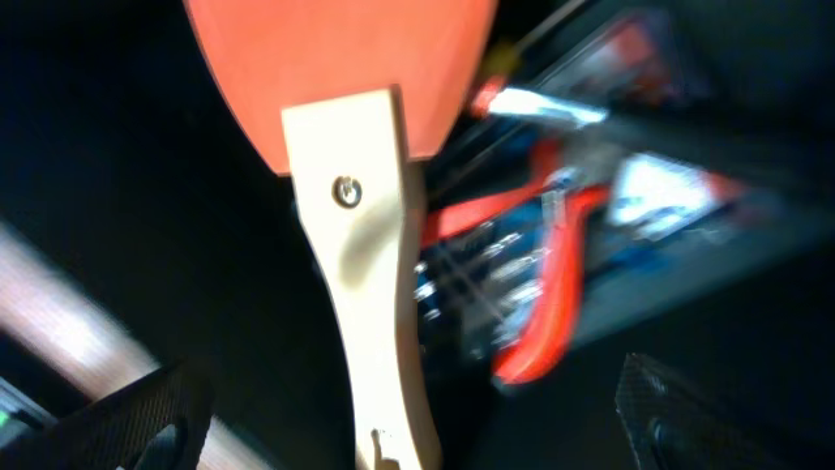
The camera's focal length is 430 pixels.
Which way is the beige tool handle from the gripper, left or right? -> Left
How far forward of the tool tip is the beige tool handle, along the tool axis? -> 0.040 meters
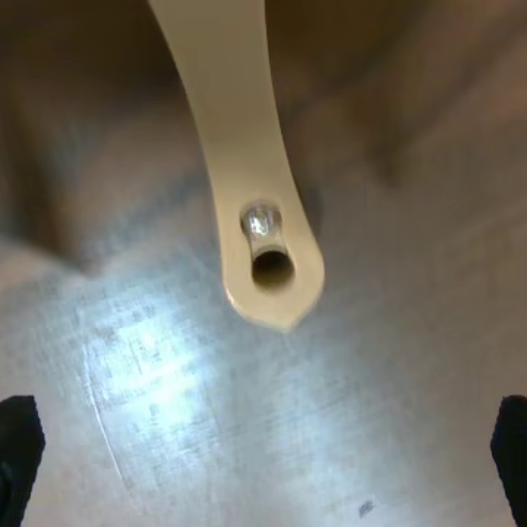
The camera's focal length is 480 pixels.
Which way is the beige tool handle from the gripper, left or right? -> Left
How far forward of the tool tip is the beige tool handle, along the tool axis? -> 0.038 meters
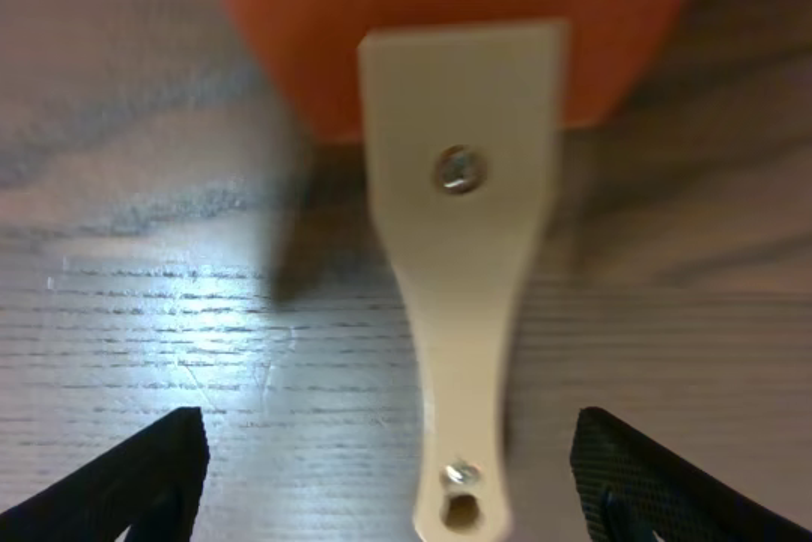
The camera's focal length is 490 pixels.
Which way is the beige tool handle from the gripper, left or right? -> Right
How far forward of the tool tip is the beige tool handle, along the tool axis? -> 0.009 meters
